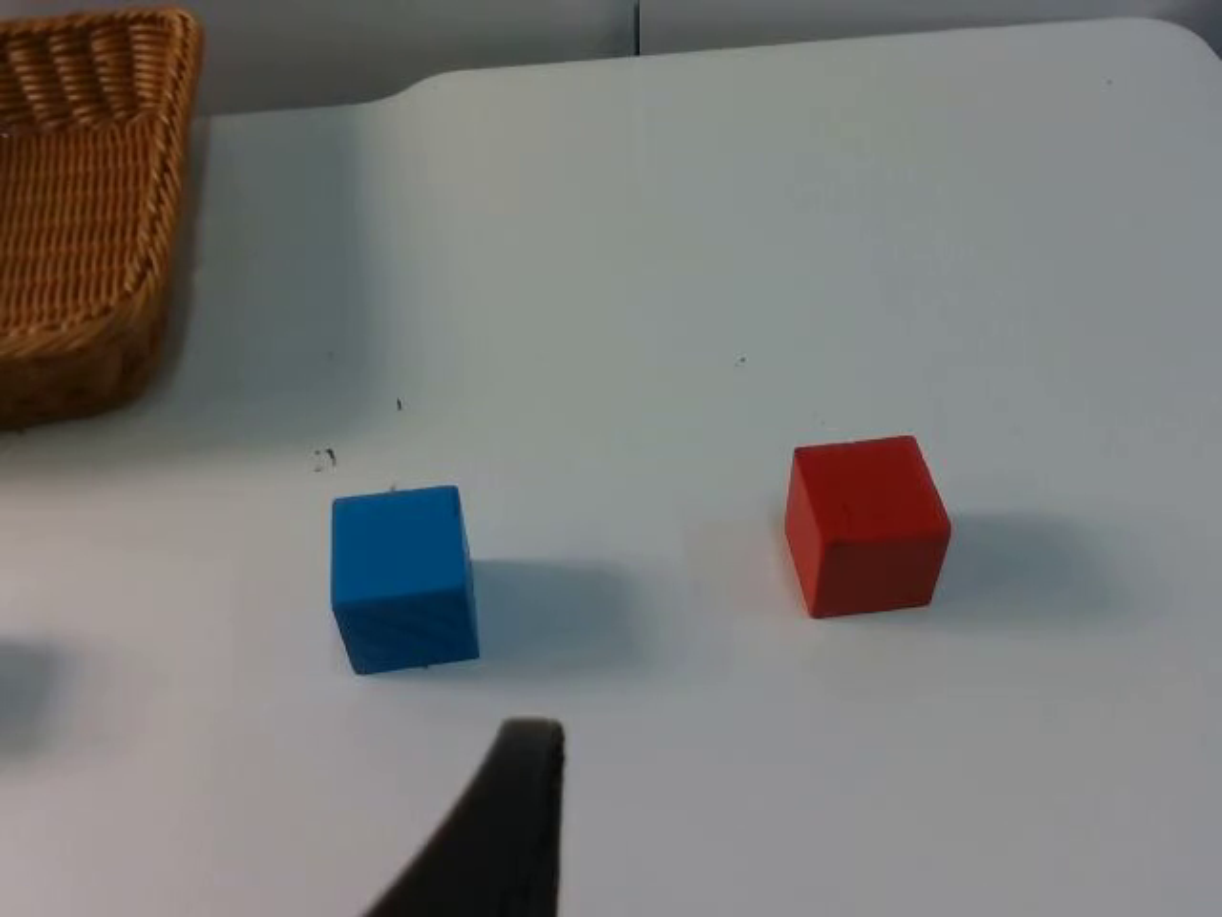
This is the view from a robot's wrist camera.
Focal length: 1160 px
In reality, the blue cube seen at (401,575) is 5.0 centimeters wide.
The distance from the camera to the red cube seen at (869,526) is 42.9 centimeters.
